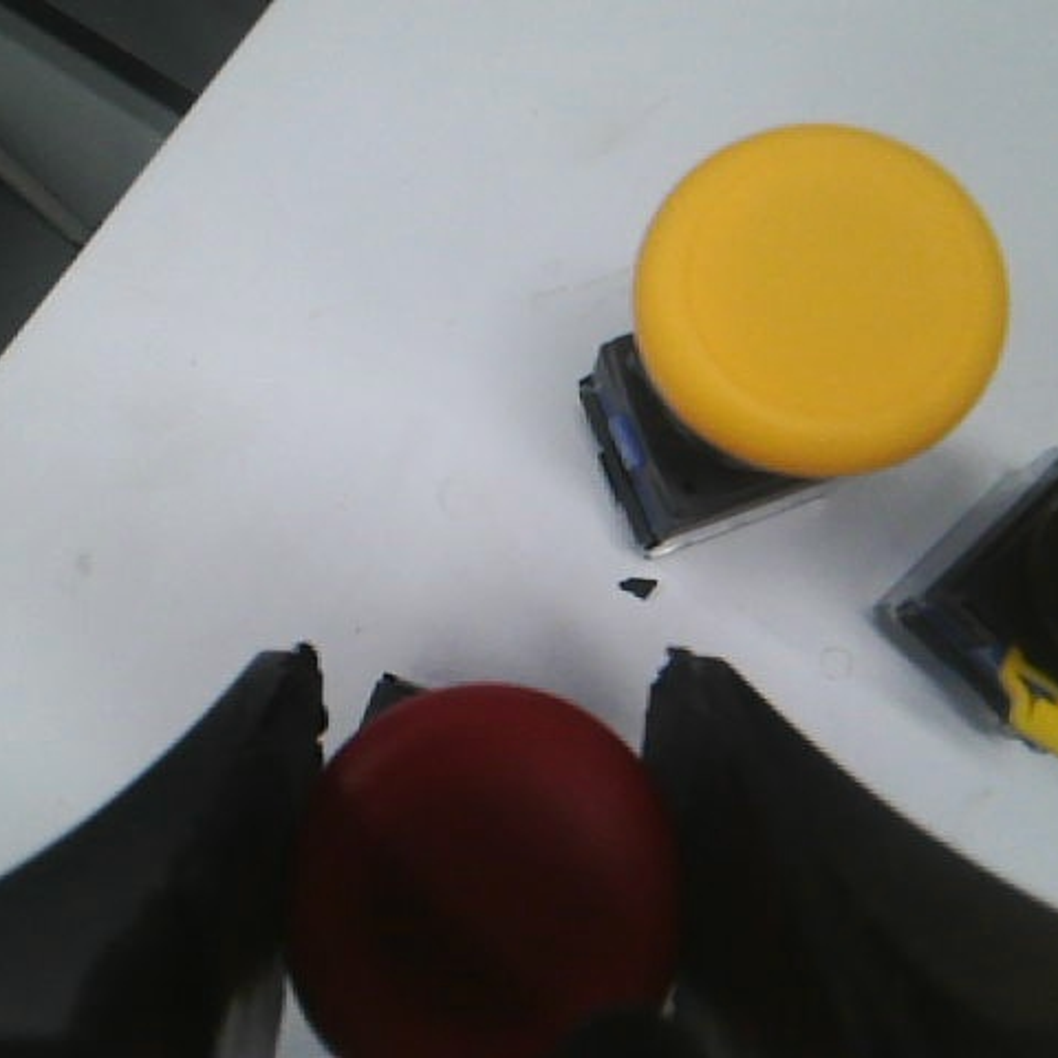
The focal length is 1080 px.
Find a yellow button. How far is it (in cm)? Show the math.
Location: (825, 296)
Opposite edges: (635, 300), (1006, 300)
Size in the image = 1006 - 635 = 371 px
Physical size: about 3.7 cm
Distance = focal length * physical size / size in the image = 1080 * 3.7 / 371 = 10.8 cm
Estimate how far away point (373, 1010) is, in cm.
9.5
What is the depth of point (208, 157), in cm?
19.9
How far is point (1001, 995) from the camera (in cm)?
6.1
